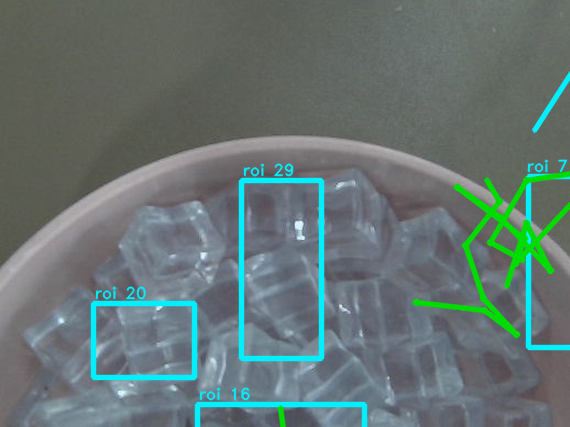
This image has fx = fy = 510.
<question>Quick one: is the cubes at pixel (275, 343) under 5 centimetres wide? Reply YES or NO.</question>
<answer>YES.</answer>
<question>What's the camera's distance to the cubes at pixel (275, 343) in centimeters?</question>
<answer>16.3 centimetres.</answer>
